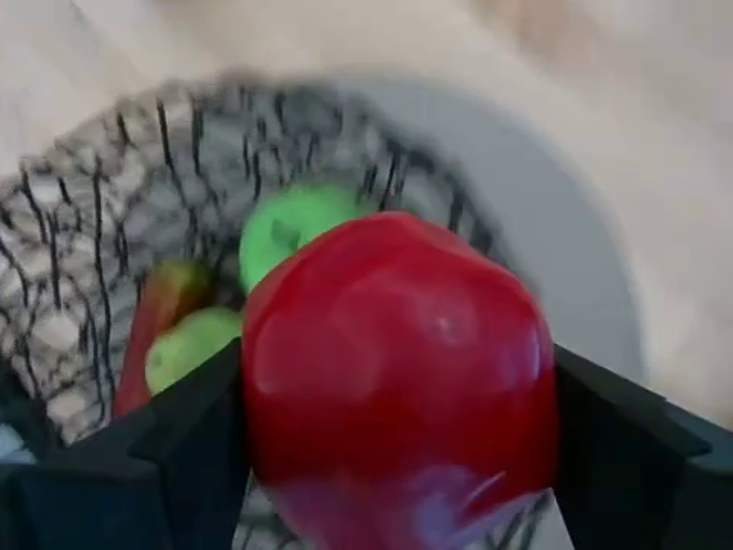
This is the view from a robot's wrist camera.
The picture puts the spot at pixel column 498, row 407 at a depth of 81 mm.
The camera's distance to the red apple at column 396, row 375 comes out to 78 mm.
Straight-line distance, the red apple at column 396, row 375 to the spot at pixel column 379, row 294: 14 mm.
The distance between the lens and the spot at pixel column 535, row 126 is 321 mm.
Measured point to point, the spot at pixel column 498, row 407 and the spot at pixel column 535, row 126 are 280 mm apart.
The camera sees the spot at pixel column 379, row 294 at a depth of 82 mm.
Out of the spot at pixel column 681, row 260 and the spot at pixel column 54, row 200, the one further from the camera is the spot at pixel column 54, row 200.
